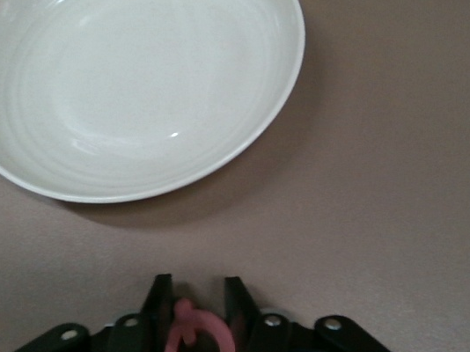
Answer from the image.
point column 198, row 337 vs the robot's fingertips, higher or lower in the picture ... lower
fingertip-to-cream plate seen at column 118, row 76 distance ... 14 cm
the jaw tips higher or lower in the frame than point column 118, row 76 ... lower
